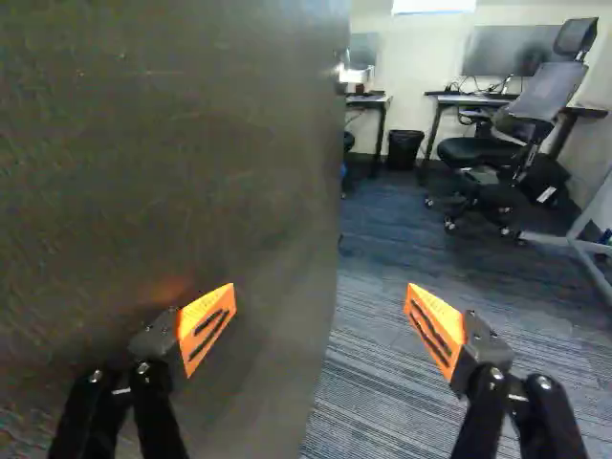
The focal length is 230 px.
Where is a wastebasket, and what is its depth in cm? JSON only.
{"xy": [404, 151], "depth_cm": 255.8}
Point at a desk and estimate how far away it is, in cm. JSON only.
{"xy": [469, 98], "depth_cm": 199.1}
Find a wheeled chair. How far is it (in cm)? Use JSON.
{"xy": [483, 153], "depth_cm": 143.5}
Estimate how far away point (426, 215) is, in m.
1.878
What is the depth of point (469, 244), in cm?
156.2
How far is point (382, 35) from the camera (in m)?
2.225
